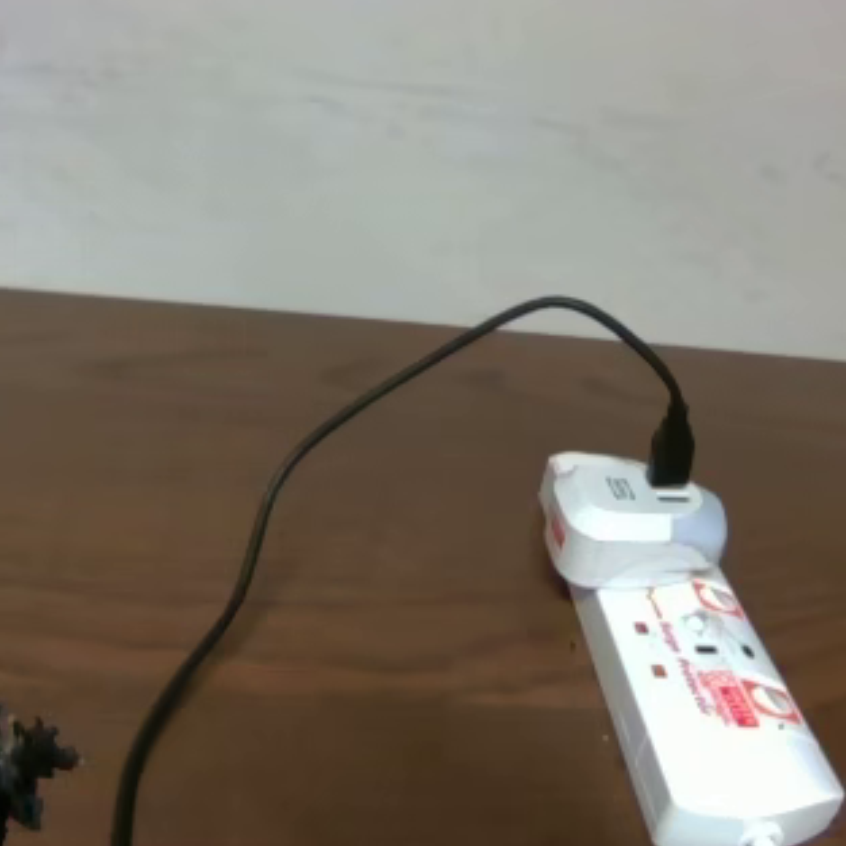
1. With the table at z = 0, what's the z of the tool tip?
16.5cm
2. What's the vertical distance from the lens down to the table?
24.4cm
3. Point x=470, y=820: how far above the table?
0.0cm
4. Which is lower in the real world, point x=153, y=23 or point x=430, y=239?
point x=430, y=239
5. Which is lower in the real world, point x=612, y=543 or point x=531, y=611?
point x=531, y=611
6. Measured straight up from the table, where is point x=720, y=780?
2.5cm
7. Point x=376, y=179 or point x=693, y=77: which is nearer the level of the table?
point x=376, y=179
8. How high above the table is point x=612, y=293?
3.6cm
